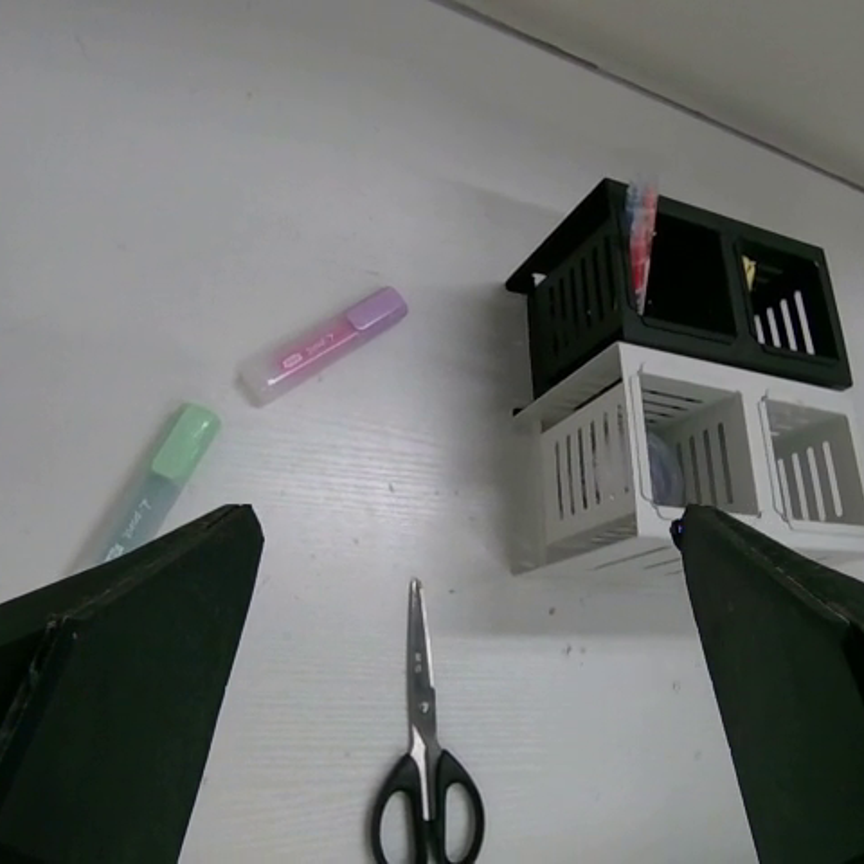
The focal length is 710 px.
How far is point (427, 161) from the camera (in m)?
0.522
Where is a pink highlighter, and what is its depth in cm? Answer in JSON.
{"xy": [281, 368], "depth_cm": 41.0}
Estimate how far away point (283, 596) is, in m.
0.383
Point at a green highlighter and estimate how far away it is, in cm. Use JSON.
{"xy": [193, 427], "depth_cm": 37.3}
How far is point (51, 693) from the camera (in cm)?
8.1
